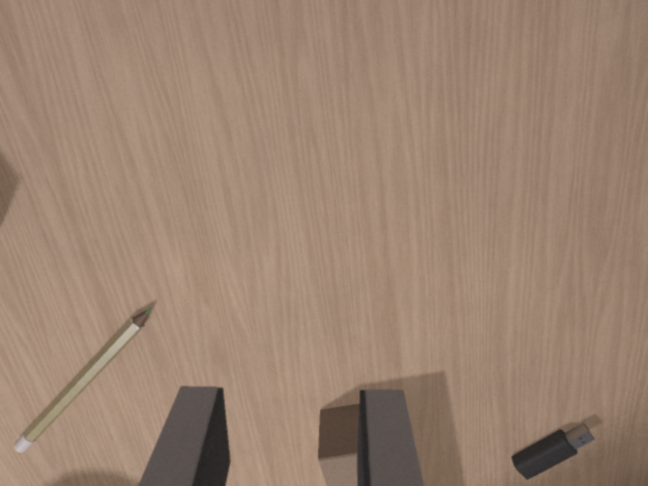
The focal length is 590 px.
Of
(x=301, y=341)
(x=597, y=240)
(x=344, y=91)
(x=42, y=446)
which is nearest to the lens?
(x=344, y=91)

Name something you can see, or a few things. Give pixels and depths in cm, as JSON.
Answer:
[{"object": "plug", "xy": [551, 451], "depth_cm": 32.2}, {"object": "pencil", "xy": [82, 381], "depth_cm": 31.1}]

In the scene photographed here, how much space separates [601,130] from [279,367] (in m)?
0.191

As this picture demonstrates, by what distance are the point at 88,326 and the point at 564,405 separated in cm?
25.6

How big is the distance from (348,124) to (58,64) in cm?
12.2

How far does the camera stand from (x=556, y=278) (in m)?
0.283

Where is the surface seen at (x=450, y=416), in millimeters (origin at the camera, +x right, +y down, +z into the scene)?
(70, 96, 326)

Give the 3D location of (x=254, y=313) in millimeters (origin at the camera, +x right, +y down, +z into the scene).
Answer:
(-35, 35, 296)

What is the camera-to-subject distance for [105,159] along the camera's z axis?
26.0 centimetres

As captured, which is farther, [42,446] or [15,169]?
[42,446]

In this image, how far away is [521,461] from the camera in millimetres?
329

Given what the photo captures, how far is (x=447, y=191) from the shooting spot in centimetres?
26.3

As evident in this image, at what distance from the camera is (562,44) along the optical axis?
232 mm

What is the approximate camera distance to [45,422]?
1.068ft

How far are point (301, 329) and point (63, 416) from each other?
0.150 metres

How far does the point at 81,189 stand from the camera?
0.267 meters

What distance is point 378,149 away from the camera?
25.5 centimetres

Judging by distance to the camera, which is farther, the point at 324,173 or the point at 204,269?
the point at 204,269
